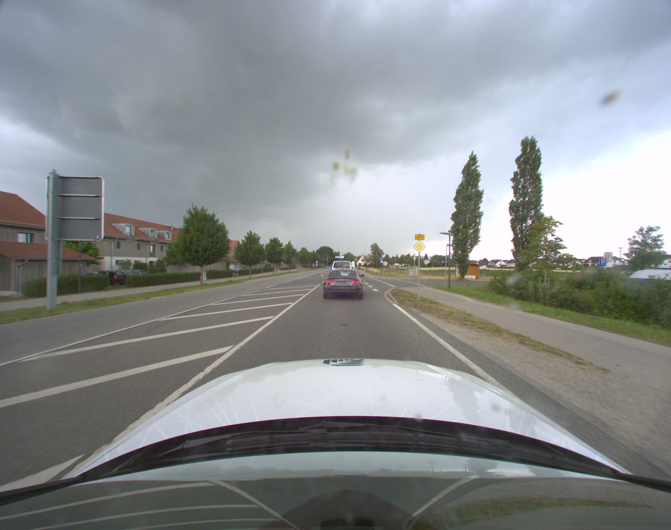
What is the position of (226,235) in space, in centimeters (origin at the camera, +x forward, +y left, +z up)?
(2430, 1100, 268)

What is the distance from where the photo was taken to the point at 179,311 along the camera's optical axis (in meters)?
8.53

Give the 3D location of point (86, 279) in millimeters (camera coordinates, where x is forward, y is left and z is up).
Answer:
(18717, 18915, -1158)

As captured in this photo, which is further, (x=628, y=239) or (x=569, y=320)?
(x=628, y=239)

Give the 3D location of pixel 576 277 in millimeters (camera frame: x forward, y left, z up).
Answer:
(17046, -16073, -958)

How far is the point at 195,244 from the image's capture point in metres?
22.2

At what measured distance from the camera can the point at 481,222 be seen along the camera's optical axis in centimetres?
2989

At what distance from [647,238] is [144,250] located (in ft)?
237

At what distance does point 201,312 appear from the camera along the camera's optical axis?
845 centimetres

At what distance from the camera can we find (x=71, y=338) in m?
5.43

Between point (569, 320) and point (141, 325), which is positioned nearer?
point (141, 325)

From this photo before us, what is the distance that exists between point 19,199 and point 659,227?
7640cm

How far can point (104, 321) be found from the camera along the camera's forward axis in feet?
23.4

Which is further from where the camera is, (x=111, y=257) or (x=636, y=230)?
(x=111, y=257)

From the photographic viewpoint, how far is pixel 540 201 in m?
28.9

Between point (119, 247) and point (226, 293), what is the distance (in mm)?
37454

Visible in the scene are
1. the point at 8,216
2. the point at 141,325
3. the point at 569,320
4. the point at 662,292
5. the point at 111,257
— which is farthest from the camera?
the point at 111,257

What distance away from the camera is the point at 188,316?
303 inches

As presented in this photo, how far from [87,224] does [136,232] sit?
133 ft

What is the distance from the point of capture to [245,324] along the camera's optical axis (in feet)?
21.9

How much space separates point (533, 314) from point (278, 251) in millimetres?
41946

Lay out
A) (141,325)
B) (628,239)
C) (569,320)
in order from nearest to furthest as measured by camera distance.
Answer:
(141,325)
(569,320)
(628,239)

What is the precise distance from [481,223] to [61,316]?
34.4 meters
